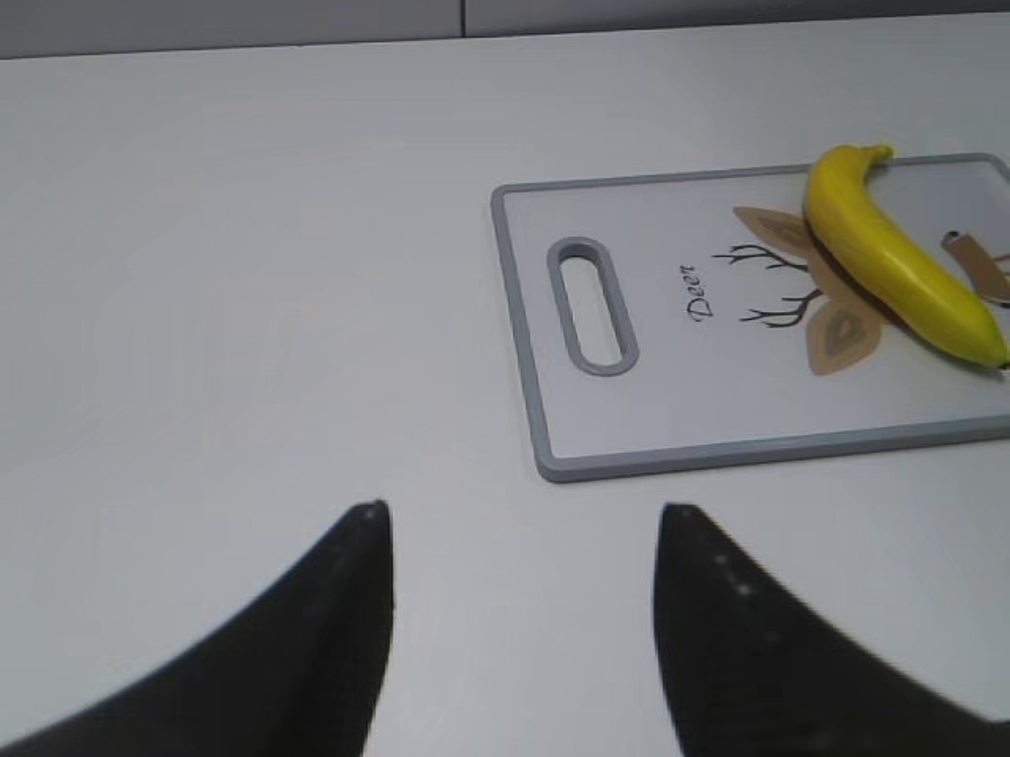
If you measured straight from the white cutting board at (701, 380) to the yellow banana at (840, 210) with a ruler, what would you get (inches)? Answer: 5.6
